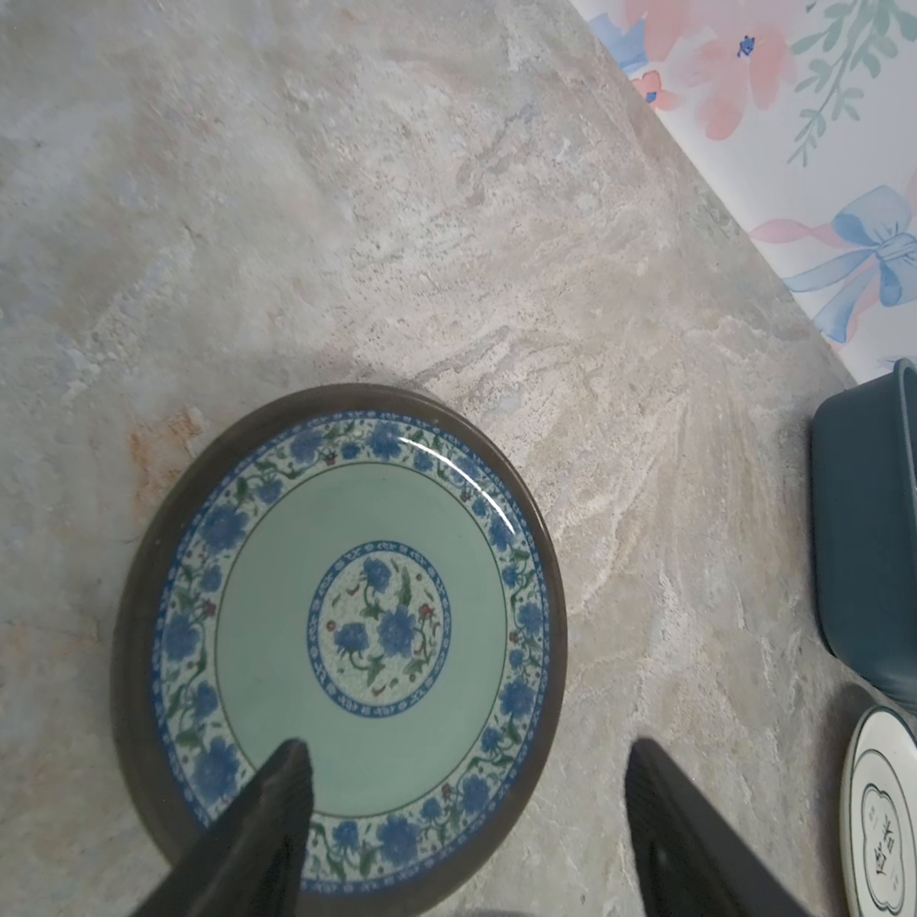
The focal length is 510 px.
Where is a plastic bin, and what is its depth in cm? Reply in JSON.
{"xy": [886, 441], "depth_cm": 36.9}
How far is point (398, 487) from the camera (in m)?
0.190
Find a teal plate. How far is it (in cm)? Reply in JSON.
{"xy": [341, 609], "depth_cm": 16.9}
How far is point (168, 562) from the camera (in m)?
0.133
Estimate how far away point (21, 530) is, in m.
0.127
